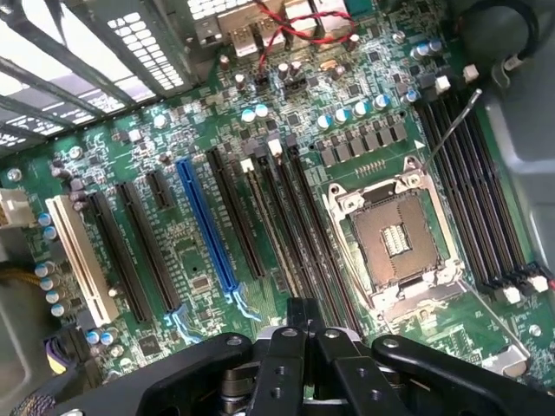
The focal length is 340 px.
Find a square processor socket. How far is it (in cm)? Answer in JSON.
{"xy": [394, 236], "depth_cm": 23.5}
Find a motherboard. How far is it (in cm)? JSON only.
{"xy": [274, 184], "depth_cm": 22.5}
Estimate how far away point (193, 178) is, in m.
0.22
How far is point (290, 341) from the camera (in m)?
0.11
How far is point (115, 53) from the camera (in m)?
0.15
